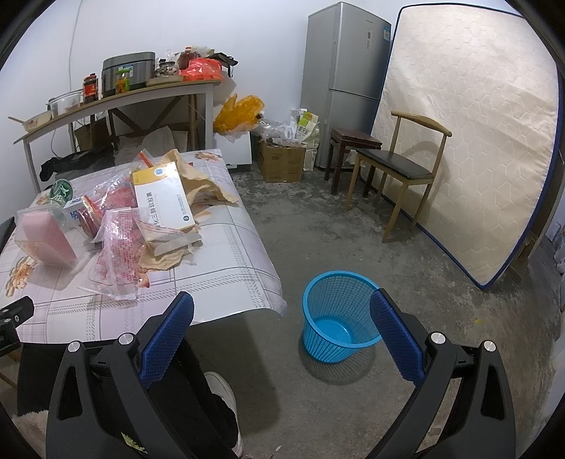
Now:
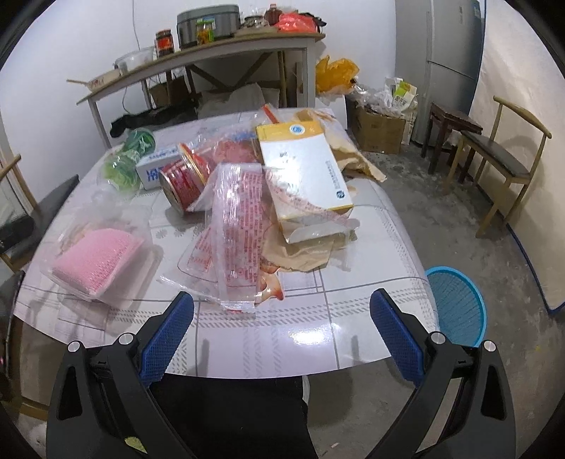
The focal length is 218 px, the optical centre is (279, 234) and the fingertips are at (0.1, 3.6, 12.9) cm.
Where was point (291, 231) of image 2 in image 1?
[155, 247]
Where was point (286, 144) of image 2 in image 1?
[151, 185]
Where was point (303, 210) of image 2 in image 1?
[160, 232]
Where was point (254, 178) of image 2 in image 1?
[127, 216]
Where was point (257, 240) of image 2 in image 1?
[130, 253]
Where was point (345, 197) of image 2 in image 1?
[190, 219]
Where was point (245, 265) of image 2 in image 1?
[126, 270]
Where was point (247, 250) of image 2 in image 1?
[126, 261]
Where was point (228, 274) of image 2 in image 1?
[117, 277]
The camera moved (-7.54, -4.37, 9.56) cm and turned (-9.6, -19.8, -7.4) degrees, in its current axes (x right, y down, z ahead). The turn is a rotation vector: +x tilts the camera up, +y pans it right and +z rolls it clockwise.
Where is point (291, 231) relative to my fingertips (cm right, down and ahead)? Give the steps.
Same point in image 1: (155, 247)
Lens distortion: too large to triangulate
Depth ≈ 18.0 cm
Right of the camera = (x - centre x) * depth / focal length = (291 - 279) * 18.0 / 218 = 1.0 cm
Down from the camera = (y - centre y) * depth / focal length = (231 - 234) * 18.0 / 218 = -0.2 cm
From the fingertips = (right, down, depth) - fingertips = (1.0, -0.2, 18.0) - (0.1, 3.6, 12.9) = (0.9, -3.8, 5.1) cm
Between the fingers? no
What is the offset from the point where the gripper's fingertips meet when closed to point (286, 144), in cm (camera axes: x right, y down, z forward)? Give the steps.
Same point in image 1: (151, 185)
Lens distortion: too large to triangulate
Depth ≈ 21.0 cm
Right of the camera ≈ 0.7 cm
Down from the camera ≈ -9.2 cm
From the fingertips = (right, down, depth) - fingertips = (0.7, -9.2, 21.0) - (0.1, 3.6, 12.9) = (0.6, -12.8, 8.1) cm
Between the fingers? no
